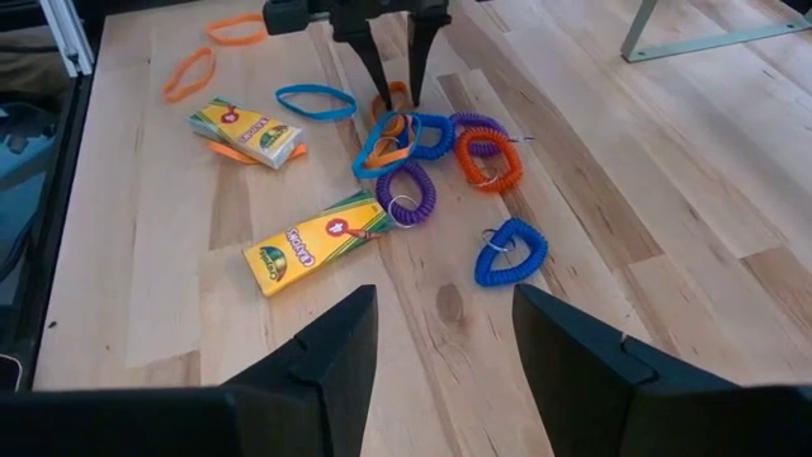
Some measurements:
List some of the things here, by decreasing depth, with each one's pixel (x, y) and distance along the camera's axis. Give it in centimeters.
orange rubber band: [170, 92], 38.1 cm
blue rubber band: [338, 114], 35.4 cm
purple coiled wristband: [472, 119], 34.5 cm
yellow crayon box: [259, 136], 32.6 cm
orange rubber band: [221, 149], 32.4 cm
blue rubber band: [358, 168], 32.0 cm
orange rubber band: [379, 158], 31.8 cm
orange rubber band: [471, 170], 31.2 cm
purple coiled wristband: [423, 211], 29.5 cm
yellow crayon box: [277, 262], 26.7 cm
blue rubber band: [484, 274], 26.5 cm

